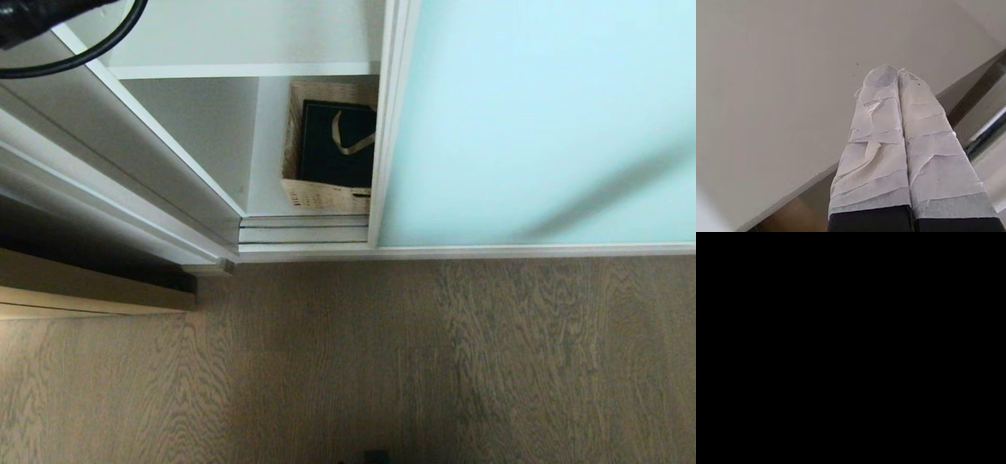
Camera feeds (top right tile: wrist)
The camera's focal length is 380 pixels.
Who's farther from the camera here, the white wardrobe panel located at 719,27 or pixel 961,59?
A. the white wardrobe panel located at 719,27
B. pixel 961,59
B
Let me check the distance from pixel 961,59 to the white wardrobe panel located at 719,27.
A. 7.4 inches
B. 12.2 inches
B
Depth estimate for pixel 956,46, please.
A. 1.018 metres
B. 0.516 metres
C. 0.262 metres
B
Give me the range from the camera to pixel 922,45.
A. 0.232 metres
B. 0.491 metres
B
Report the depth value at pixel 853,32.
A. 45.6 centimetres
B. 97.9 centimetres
A
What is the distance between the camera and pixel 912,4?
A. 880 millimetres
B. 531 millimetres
B
